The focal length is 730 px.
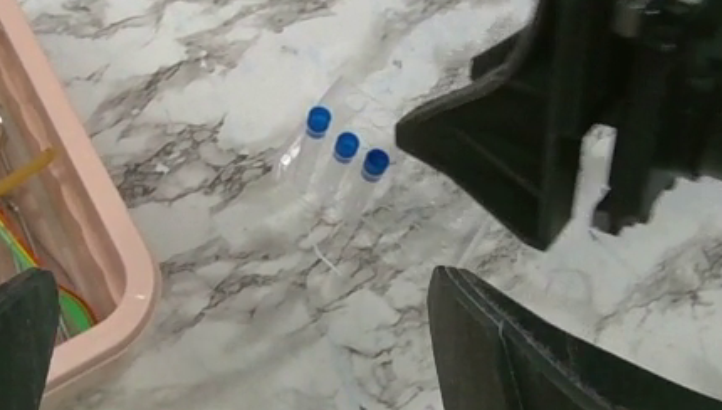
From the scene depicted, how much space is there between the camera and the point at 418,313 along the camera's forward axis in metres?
0.453

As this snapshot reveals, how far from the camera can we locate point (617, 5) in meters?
0.198

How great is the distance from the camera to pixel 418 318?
0.451m

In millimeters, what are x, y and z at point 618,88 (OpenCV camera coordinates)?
(76, -35, 225)

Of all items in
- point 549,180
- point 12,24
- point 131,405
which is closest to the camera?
point 549,180

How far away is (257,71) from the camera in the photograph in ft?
1.660

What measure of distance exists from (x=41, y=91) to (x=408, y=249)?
24.6 centimetres

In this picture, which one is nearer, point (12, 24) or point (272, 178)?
point (12, 24)

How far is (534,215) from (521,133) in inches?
1.15

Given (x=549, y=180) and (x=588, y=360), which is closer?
(x=588, y=360)

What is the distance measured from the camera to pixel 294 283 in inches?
17.57

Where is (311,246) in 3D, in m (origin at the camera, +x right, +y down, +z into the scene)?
(-0.032, 0.026, 0.459)

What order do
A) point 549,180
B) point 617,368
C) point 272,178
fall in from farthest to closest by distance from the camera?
point 272,178 → point 549,180 → point 617,368

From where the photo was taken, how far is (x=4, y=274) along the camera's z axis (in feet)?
1.308

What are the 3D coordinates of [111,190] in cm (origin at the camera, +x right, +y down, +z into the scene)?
(-10.6, -0.6, 30.0)

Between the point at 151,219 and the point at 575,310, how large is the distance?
0.271 metres

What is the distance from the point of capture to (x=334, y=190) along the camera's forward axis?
18.81 inches

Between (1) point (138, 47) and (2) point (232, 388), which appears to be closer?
(2) point (232, 388)

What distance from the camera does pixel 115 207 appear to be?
11.64 inches

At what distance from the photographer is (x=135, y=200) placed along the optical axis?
0.450 meters

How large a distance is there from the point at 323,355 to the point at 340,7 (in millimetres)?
260

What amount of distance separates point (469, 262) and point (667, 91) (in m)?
0.272

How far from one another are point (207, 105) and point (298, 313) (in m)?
0.157
